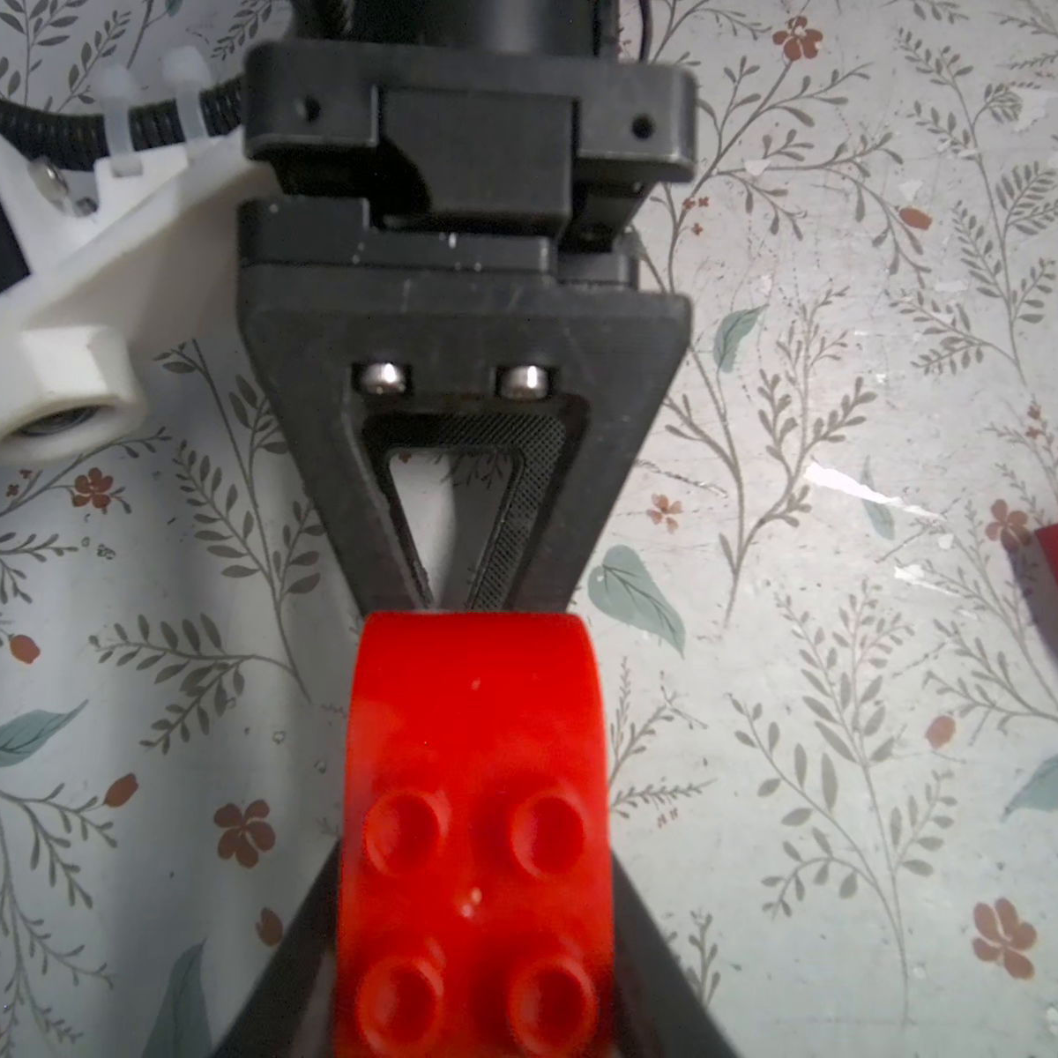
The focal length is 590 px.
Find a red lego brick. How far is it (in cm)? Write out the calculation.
Location: (476, 897)
Edge pixels: (344, 835), (608, 835)
Size in the image = 608 - 344 = 264 px
Physical size ≈ 3.1 cm
Depth = focal length × physical size / size in the image = 590 × 3.1 / 264 = 6.9 cm
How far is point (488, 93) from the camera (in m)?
0.086
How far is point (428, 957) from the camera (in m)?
0.066
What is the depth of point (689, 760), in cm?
16.5
